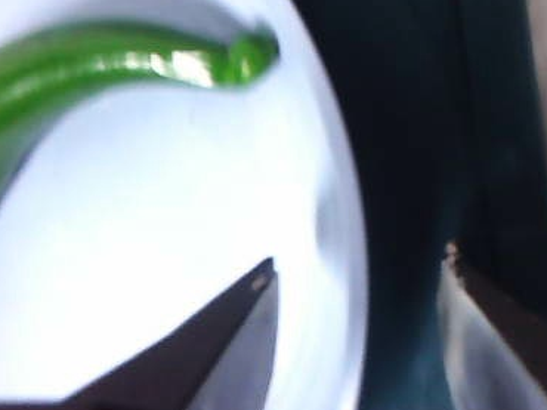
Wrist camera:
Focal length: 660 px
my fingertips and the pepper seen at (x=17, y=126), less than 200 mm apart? yes
